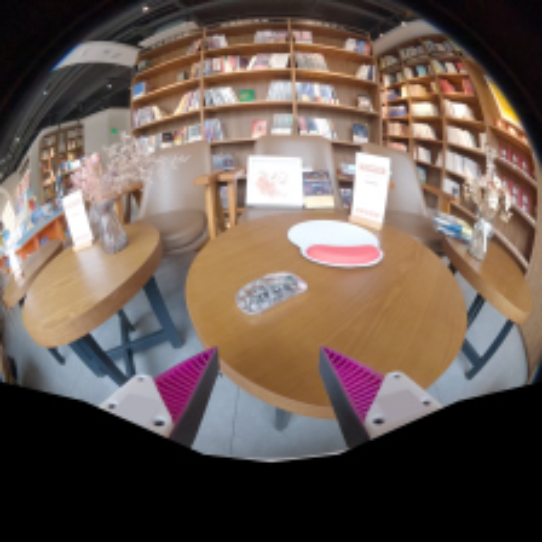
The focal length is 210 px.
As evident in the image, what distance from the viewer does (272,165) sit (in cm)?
105.2

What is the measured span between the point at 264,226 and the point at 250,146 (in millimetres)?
1841

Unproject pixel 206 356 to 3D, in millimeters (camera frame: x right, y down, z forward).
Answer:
(-45, 61, 136)

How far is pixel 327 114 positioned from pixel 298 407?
246.3 centimetres

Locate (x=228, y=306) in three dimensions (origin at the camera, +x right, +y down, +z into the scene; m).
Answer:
(-0.066, 0.056, 0.322)

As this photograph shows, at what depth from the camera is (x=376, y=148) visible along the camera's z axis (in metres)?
1.043

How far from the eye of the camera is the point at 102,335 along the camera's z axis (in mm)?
828

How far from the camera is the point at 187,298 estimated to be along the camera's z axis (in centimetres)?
33.9

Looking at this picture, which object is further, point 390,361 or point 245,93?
point 245,93

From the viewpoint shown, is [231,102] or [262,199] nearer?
[262,199]

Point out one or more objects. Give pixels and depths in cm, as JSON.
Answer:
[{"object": "mouse", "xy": [269, 293], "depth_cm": 31.8}, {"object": "round wooden table", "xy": [339, 327], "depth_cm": 27.9}]

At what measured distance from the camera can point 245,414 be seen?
60.4 cm

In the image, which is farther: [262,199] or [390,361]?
[262,199]

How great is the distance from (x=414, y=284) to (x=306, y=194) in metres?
0.821

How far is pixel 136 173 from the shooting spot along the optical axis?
401 millimetres

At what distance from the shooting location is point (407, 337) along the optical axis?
0.821 ft

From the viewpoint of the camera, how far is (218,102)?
1503mm

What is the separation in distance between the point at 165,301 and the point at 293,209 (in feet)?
2.830
